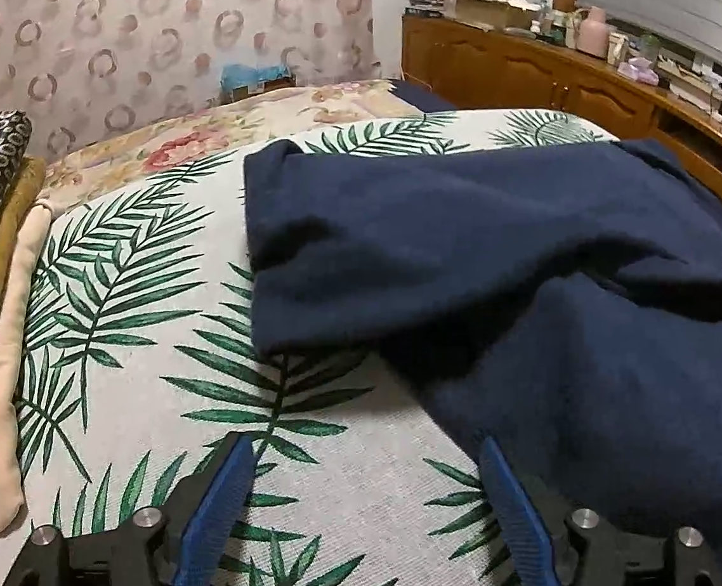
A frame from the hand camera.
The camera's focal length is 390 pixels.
How far does the camera sit from the spot at x=106, y=408, in inches? Number only.
5.2

How far does the camera sit from the spot at x=356, y=482, in inches? Number only.
4.6

How far does the camera sit from the spot at x=350, y=299, in inches? Number only.
5.3

How far does the camera sit from the spot at x=282, y=58, in inches? Number only.
70.1

